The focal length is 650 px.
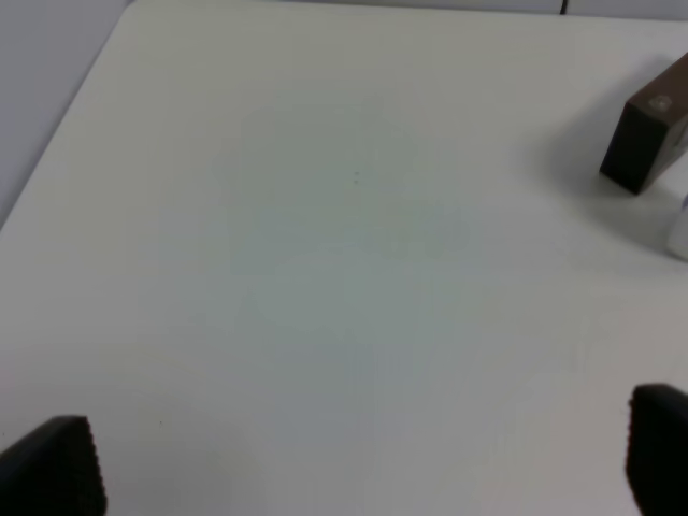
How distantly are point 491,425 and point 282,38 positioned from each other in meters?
0.38

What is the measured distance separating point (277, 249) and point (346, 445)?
14.4 cm

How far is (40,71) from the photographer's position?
507mm

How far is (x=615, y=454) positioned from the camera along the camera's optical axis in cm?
36.4

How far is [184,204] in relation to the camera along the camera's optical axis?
0.47m

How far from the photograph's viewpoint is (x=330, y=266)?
1.437 ft

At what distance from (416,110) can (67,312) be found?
0.30m

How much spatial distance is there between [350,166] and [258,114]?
93mm

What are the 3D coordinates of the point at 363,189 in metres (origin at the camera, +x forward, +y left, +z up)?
(0.478, -0.009, 0.052)

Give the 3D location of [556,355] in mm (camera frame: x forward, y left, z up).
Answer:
(400, -125, -58)

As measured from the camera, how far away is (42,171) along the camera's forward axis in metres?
0.49

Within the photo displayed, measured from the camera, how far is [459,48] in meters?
0.57

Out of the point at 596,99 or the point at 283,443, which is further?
the point at 596,99

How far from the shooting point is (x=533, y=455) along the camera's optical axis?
1.194 ft

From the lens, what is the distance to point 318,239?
1.481 feet

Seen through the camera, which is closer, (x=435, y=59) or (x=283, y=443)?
(x=283, y=443)

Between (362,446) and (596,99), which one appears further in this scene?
(596,99)

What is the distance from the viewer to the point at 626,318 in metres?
0.42

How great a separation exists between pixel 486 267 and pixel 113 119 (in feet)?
1.03

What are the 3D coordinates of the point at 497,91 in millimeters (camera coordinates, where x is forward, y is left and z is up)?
(540, -120, 139)

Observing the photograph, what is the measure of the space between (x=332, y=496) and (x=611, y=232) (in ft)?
0.86
